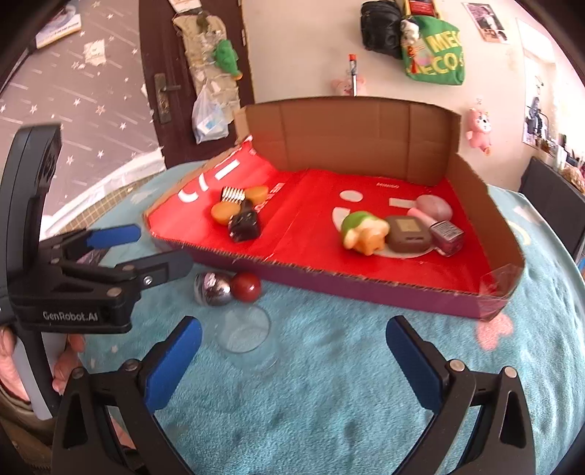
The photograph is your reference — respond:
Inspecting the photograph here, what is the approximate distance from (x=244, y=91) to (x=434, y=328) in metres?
1.534

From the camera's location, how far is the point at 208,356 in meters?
0.148

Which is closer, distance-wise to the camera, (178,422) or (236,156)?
(178,422)

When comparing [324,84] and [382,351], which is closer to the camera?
[382,351]

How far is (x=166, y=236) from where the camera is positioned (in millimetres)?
236

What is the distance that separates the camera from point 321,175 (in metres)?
0.351

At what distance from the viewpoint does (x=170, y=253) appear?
12.3 centimetres

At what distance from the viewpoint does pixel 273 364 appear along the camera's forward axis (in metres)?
0.142

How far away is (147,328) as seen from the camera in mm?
168

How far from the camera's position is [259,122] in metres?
0.349

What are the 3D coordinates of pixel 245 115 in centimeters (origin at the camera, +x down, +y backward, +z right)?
(-25.1, -34.5, -8.7)

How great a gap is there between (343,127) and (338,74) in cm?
105.9

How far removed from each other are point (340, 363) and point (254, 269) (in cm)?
9.9

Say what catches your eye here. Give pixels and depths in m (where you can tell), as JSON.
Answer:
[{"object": "bottle", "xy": [214, 289], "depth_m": 0.171}, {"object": "clear glass", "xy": [243, 334]}, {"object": "brown case", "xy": [406, 234], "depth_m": 0.198}]

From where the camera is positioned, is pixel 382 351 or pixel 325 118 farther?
pixel 325 118

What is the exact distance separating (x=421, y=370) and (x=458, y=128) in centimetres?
32.0

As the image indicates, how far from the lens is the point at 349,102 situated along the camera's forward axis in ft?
0.905

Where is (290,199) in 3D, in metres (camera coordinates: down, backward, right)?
(-0.075, -0.301, -0.004)
